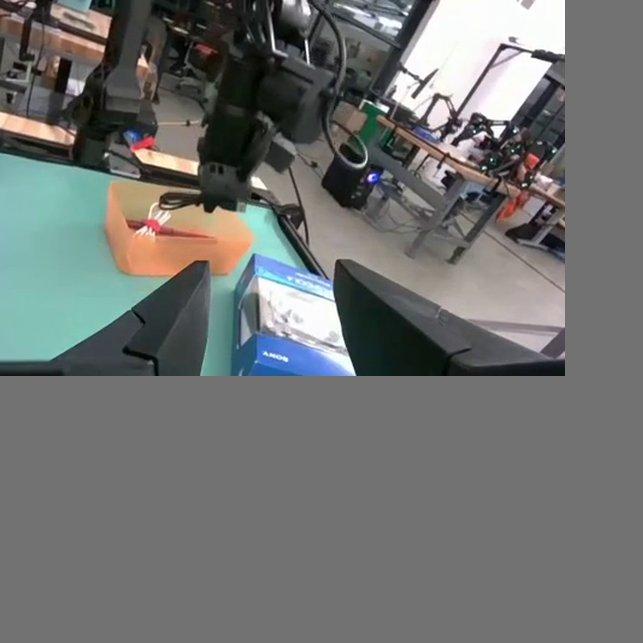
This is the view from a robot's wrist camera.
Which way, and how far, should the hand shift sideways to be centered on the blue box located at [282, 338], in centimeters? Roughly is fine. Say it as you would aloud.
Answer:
right three centimetres
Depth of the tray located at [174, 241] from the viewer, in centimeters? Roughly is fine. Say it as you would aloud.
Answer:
forty-seven centimetres
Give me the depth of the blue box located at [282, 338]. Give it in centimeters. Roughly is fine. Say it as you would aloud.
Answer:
thirty-nine centimetres
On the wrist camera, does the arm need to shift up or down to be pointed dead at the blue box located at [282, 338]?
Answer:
down
